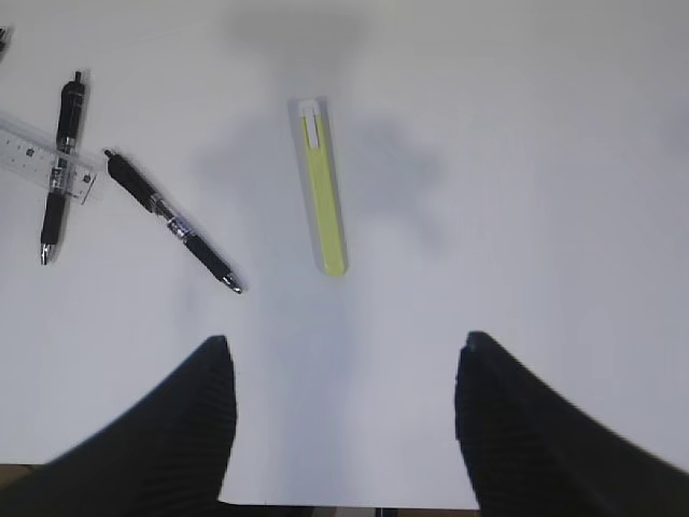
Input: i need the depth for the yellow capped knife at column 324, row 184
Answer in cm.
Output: 37.5
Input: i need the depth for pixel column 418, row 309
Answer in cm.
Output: 37.2
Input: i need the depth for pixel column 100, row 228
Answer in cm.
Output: 40.0
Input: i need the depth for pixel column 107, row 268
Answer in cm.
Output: 39.7
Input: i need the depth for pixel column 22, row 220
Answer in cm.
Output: 40.7
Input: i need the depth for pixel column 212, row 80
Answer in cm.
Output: 39.8
